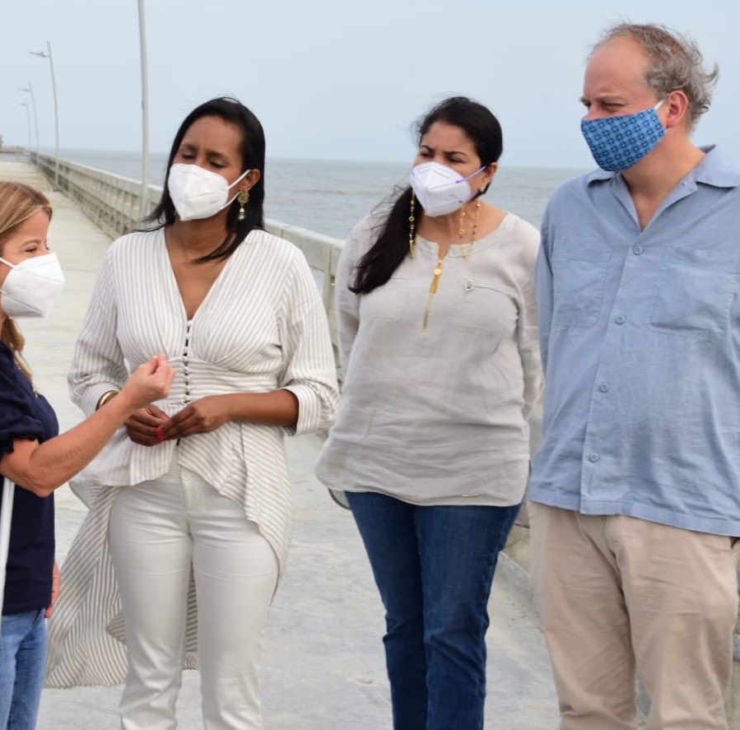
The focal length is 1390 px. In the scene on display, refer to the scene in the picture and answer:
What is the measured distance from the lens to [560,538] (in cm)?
309

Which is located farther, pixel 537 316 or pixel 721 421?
pixel 537 316

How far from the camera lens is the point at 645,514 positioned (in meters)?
2.91

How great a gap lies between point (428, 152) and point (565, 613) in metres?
1.29

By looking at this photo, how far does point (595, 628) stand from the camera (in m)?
3.08

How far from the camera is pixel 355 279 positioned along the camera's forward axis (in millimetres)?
3785

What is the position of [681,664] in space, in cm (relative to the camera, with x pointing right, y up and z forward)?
(65, -63, 291)

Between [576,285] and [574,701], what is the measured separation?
0.93 metres

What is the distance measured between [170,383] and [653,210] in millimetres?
1106

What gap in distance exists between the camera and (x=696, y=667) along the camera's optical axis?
292 cm

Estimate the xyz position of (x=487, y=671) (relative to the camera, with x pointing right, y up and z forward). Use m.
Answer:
(0.43, -1.11, 5.04)

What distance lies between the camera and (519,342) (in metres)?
3.69

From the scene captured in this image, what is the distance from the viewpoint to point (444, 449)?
3.60 meters

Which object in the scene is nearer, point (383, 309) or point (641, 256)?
point (641, 256)

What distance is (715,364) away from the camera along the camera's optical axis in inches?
113

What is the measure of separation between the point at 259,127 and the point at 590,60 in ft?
2.96

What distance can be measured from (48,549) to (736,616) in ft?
4.70

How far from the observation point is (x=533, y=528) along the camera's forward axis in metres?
3.21

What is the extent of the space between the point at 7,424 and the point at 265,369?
88cm

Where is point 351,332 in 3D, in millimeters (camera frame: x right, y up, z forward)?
(-52, 92, 3954)
